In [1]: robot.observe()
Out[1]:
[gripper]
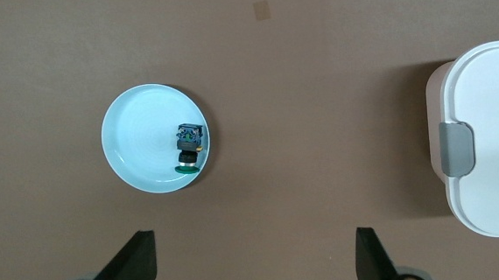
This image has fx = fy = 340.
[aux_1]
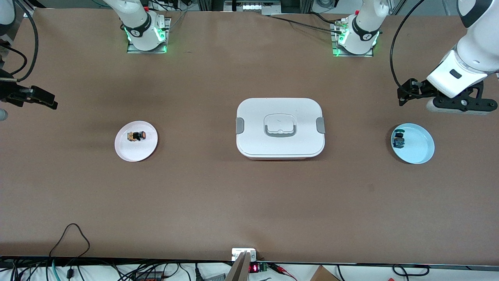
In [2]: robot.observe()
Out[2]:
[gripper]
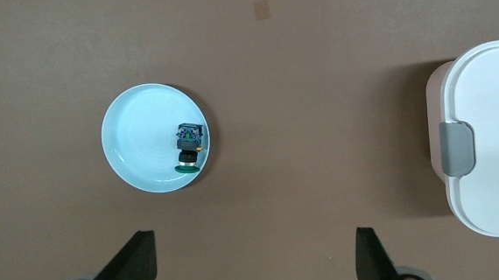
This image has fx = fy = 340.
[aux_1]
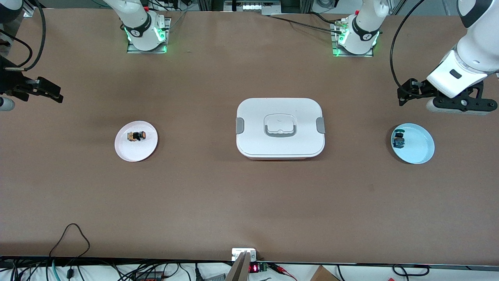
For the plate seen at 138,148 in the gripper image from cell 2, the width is 18.6 cm.
